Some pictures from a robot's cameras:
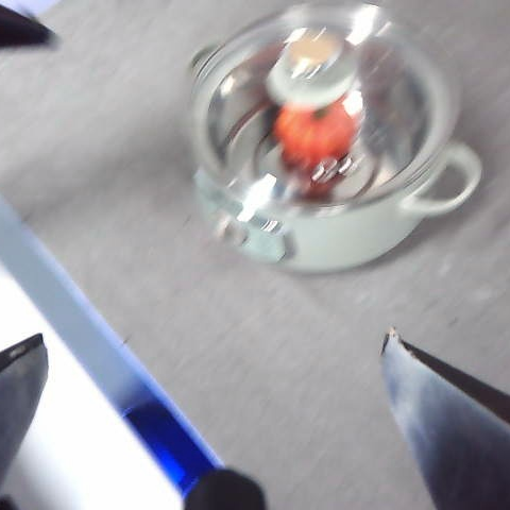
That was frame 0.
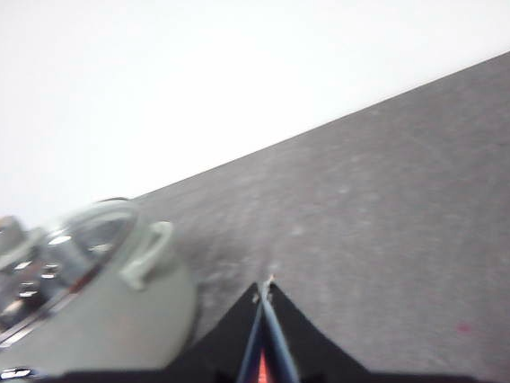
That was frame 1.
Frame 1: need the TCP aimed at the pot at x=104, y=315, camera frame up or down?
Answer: Down
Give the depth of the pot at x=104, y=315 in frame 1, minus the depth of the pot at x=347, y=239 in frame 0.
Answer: -3.5 inches
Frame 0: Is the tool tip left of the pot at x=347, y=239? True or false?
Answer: True
